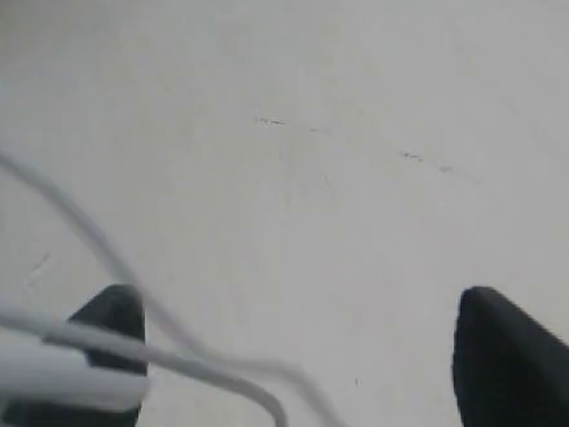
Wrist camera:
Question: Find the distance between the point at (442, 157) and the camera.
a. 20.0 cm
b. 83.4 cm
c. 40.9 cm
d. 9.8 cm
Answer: c.

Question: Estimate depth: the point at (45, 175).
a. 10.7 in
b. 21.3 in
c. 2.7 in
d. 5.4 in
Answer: b.

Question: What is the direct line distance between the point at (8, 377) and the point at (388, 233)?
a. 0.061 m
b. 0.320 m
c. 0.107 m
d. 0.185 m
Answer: b.

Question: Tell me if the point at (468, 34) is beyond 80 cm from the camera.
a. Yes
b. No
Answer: b.

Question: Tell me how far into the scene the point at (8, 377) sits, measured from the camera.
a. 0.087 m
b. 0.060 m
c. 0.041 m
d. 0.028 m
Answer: a.

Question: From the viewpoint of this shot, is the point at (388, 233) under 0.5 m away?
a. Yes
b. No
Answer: a.

